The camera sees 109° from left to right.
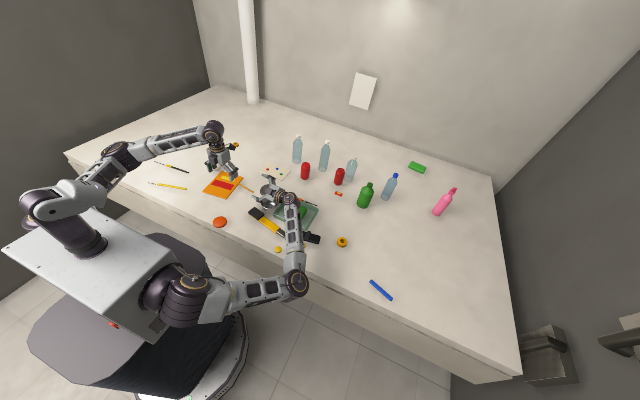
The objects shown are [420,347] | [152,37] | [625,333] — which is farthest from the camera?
[152,37]

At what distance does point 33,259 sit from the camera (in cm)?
55.4

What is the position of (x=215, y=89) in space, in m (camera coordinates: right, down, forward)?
(-1.042, -1.102, 2.296)

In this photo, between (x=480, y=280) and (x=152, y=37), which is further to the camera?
(x=152, y=37)

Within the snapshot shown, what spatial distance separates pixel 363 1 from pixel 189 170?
62.17 inches

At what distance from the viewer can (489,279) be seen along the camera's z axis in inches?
48.42

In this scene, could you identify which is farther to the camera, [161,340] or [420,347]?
[420,347]

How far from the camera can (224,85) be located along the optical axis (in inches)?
93.65

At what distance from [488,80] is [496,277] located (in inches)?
48.73

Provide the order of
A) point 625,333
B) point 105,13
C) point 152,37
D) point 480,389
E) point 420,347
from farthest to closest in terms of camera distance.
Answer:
point 152,37 > point 105,13 > point 480,389 > point 420,347 > point 625,333

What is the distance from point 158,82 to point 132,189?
112.4cm

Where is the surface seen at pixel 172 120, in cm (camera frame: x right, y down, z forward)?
(-117.8, -63.5, 183.8)

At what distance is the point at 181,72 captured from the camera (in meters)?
2.103

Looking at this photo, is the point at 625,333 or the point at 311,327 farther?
the point at 311,327

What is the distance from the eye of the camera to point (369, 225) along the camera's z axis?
1.373m

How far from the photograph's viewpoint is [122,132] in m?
1.656

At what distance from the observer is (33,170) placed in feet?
4.757

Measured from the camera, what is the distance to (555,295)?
1.093 m

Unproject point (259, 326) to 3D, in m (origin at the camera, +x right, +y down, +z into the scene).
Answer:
(-0.432, 0.904, 1.645)

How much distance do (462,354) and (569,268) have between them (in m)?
0.652

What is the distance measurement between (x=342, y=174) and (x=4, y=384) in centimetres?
226.4

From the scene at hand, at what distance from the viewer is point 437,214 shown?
1.482m

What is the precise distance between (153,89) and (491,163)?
2.833 meters
